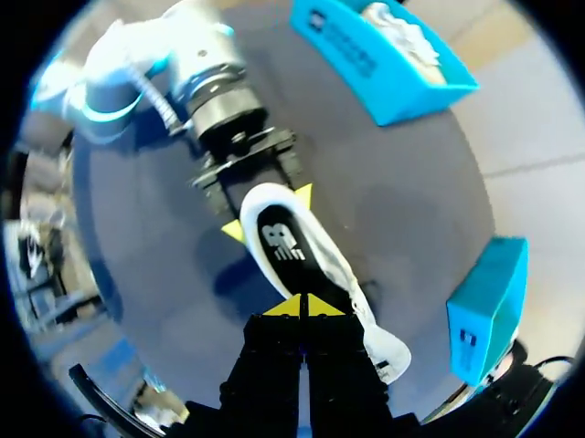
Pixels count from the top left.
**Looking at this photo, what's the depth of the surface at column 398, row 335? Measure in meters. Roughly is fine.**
0.31m.

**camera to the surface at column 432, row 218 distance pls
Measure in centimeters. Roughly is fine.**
32cm.

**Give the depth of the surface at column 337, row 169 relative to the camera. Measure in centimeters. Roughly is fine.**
29cm.

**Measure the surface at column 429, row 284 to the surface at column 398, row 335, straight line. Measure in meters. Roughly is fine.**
0.12m.

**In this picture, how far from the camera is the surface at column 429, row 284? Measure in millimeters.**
321mm.

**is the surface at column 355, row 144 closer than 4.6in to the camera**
No.

